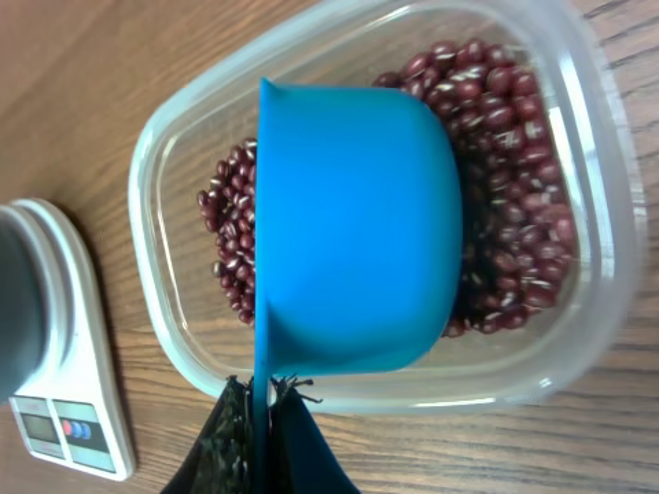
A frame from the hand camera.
Compared with the jaws, is the bowl located at x=472, y=384 on the left or the right? Tell me briefly.
Answer:
Hmm, right.
How far off are the gripper fingertips from the scale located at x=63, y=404? Tell me briefly.
Answer:
31.0 centimeters.
If the gripper moves 4 centimeters in the direction it points, is it still short of the bowl located at x=472, y=384, or not? Write 1 for yes and 0 for no.
Answer:
1
